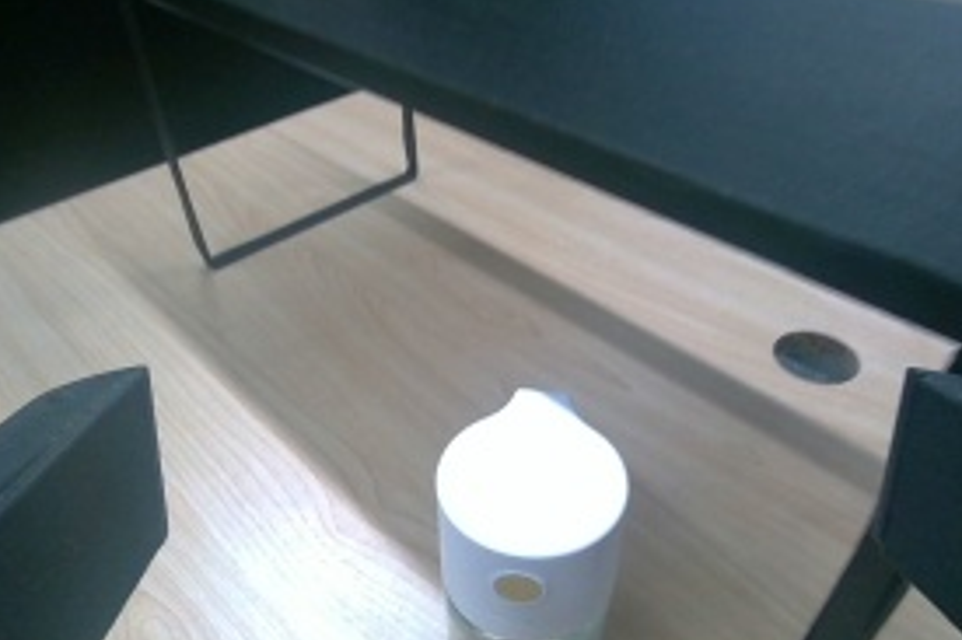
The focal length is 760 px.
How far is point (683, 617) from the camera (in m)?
0.392
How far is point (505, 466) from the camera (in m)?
0.282
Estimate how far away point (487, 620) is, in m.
0.284
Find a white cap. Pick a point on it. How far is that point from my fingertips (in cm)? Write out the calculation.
Where the fingertips would meet: pixel (510, 387), depth ≈ 11.2 cm
White cap: pixel (529, 473), depth ≈ 27.9 cm
Ahead = object depth - fingertip depth = 27.9 - 11.2 = 16.7 cm
Right of the fingertips ≈ 2.0 cm
Down from the fingertips ≈ 4.2 cm
Straight-line distance = √(ahead² + right² + down²) = √(16.7² + 2.0² + 4.2²) = 17.3 cm
